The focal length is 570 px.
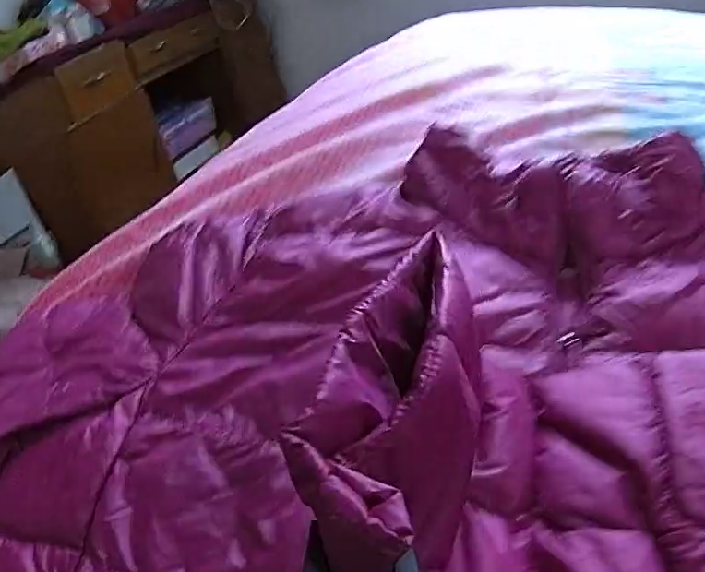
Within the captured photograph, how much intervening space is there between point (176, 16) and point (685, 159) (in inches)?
70.21

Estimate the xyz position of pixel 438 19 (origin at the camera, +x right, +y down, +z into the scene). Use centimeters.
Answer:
(17.7, -56.3, 107.6)

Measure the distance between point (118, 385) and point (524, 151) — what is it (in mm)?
296

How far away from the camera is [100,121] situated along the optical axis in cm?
138.7

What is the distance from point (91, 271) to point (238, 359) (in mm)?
178

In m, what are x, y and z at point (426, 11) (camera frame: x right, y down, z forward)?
(0.265, -1.011, 1.867)

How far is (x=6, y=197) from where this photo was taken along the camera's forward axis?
1417mm

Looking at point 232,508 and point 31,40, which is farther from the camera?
point 31,40

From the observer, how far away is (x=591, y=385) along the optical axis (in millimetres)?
187

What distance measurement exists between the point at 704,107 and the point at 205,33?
1741 mm

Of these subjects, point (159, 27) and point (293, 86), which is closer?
point (159, 27)

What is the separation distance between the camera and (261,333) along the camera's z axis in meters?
0.241

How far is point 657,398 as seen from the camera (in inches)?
6.84

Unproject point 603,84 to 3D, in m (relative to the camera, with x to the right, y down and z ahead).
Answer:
(0.247, -0.211, 0.501)

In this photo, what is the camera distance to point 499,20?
3.158 ft

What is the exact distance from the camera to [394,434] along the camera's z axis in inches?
4.27

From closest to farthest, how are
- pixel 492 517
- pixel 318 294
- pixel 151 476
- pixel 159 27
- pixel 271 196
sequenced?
1. pixel 492 517
2. pixel 151 476
3. pixel 318 294
4. pixel 271 196
5. pixel 159 27

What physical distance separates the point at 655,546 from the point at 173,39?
1.887 meters

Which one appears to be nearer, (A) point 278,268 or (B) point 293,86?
(A) point 278,268

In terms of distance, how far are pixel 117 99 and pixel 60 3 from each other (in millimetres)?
532

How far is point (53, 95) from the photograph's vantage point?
4.074ft

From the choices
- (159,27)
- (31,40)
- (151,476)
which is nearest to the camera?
(151,476)

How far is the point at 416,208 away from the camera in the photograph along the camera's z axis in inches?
11.84
